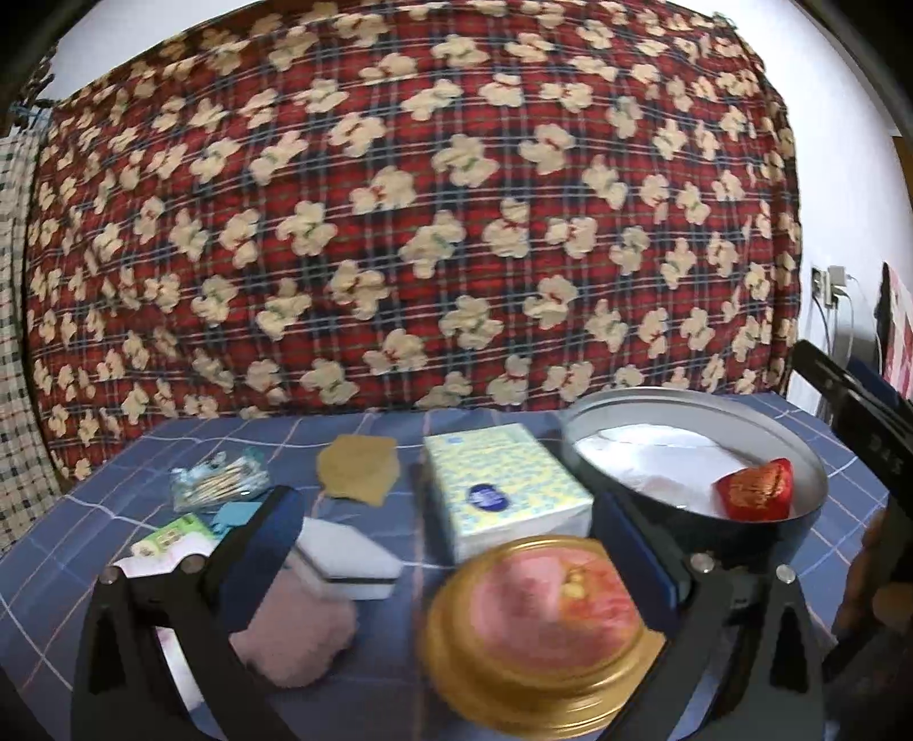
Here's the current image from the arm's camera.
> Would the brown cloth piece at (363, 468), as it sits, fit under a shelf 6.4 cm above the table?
Yes
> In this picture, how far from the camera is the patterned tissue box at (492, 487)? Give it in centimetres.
22.0 cm
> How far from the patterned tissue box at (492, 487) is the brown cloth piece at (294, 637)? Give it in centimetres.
15.2 cm
